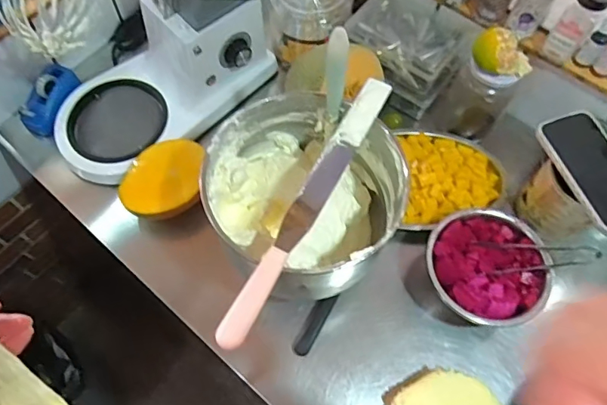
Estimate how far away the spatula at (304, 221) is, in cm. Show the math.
Endpoints: (380, 81), (221, 348)
Actual size ≈ 33.1 cm
Apparent size = √((380 − 221)² + (348 − 81)²) = 311 px
Focal length ≈ 490 px
Distance from the camera = focal length × actual size / apparent size = 490 × 33.1 / 311 = 52.2 cm
